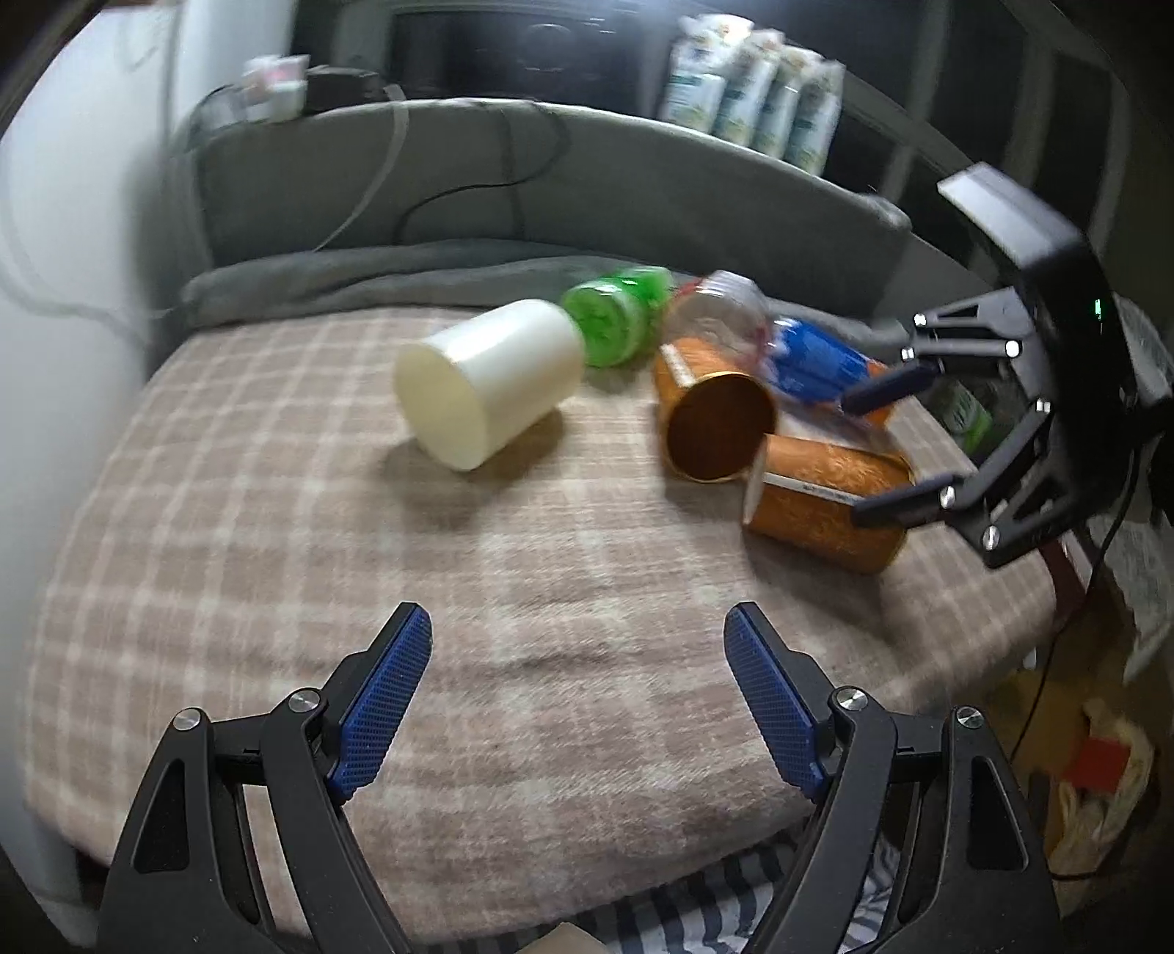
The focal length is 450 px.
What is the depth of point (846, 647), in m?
0.198
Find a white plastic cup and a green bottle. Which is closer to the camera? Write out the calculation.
White plastic cup: at (470, 385), depth ~ 19.9 cm
Green bottle: at (617, 310), depth ~ 30.2 cm
Comparison: 19.9 < 30.2
Answer: white plastic cup
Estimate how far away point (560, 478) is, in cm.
25.3
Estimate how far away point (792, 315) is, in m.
0.423
